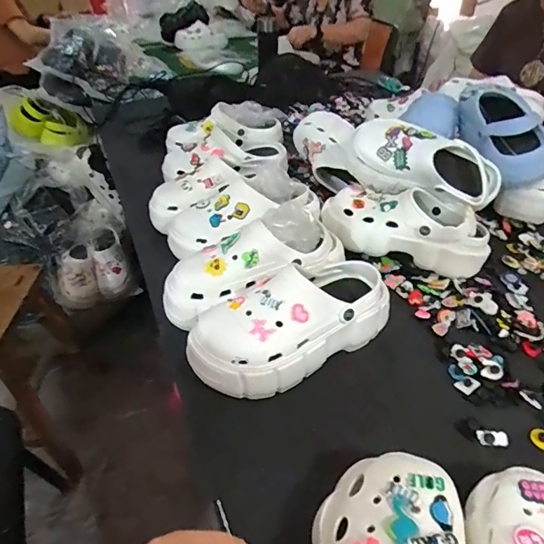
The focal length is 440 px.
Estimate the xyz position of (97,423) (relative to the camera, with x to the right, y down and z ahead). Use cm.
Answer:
(-56.9, 49.4, 141.9)

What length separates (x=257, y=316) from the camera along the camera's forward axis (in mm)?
505

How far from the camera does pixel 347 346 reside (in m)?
0.562

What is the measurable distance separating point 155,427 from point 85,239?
2.187ft

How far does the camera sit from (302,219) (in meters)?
0.593

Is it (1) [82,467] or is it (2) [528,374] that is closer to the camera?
(2) [528,374]

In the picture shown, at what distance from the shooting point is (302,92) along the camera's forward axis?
4.454 feet

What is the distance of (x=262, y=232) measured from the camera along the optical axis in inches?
22.79

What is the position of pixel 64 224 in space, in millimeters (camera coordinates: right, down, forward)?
(-666, -152, 1401)

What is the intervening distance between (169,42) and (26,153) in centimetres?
105.2

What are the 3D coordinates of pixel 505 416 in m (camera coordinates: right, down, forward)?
(0.269, 0.167, 0.503)

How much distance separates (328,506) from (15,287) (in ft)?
3.392

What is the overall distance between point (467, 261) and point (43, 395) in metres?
1.327

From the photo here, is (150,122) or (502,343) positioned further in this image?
(150,122)

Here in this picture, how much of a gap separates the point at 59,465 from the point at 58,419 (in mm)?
180

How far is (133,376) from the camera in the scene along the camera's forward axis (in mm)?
1431

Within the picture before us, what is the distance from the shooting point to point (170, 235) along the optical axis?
72.2 centimetres

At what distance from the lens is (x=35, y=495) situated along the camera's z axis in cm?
112.0

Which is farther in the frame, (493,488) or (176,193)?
(176,193)

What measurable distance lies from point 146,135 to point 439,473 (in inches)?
42.01

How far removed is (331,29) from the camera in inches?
79.17

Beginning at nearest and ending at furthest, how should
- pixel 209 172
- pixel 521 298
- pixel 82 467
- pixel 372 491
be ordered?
1. pixel 372 491
2. pixel 521 298
3. pixel 209 172
4. pixel 82 467

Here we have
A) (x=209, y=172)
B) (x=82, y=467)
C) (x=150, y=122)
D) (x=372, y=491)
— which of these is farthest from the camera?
(x=82, y=467)
